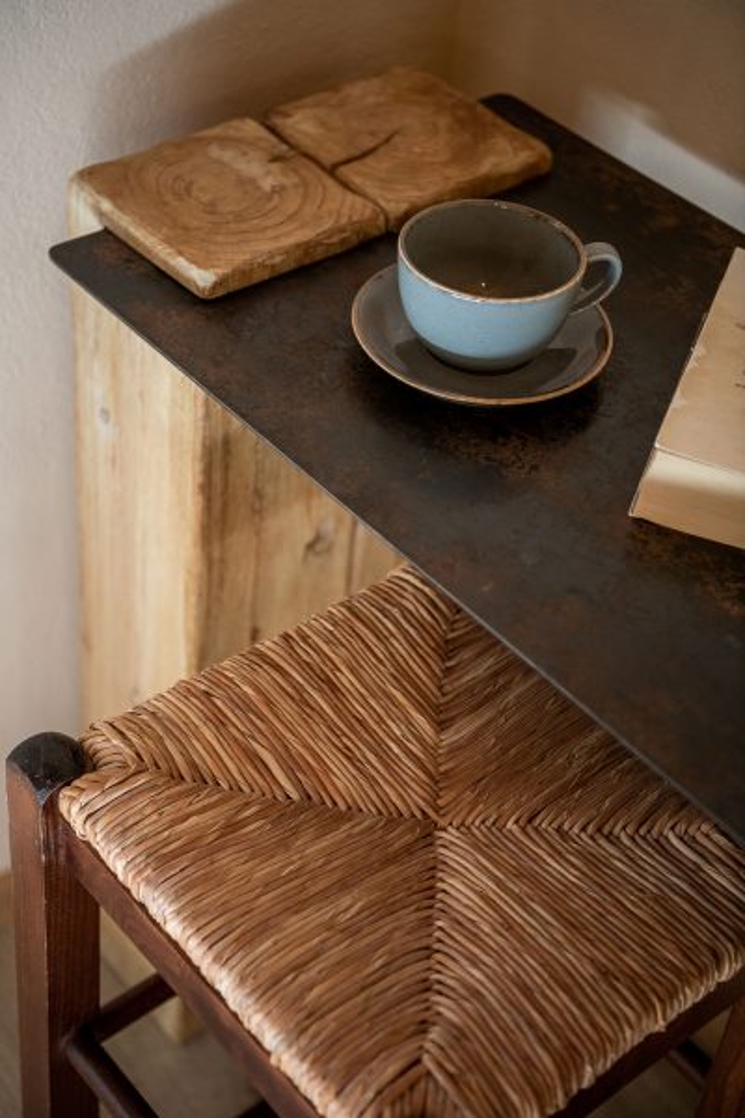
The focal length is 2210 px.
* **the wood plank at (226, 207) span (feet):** 0.6
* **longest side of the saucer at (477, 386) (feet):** 0.5
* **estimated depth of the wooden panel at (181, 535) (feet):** 4.8
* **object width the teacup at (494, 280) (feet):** 0.3
